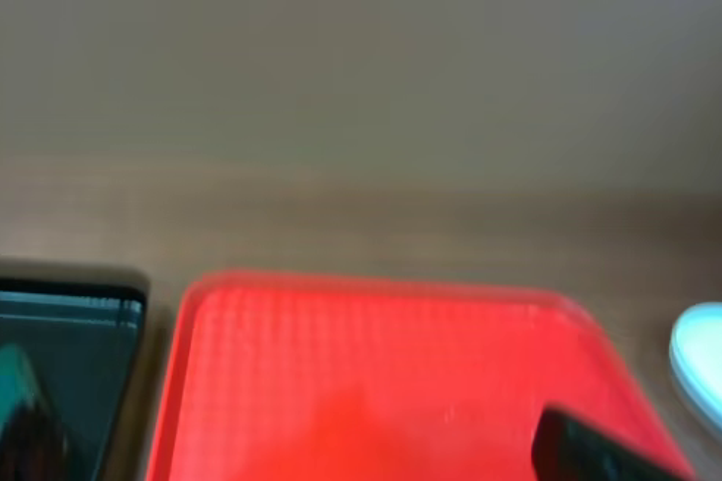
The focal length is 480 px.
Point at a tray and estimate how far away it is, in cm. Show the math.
Location: (360, 390)
Opposite edges: (163, 400), (644, 400)
Apparent size = 644 - 163 = 481 px
Actual size: about 40.5 cm
Depth = focal length * actual size / apparent size = 480 * 40.5 / 481 = 40.4 cm
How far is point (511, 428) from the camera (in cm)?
38.4
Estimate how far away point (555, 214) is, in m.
0.639
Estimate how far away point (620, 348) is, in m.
0.466
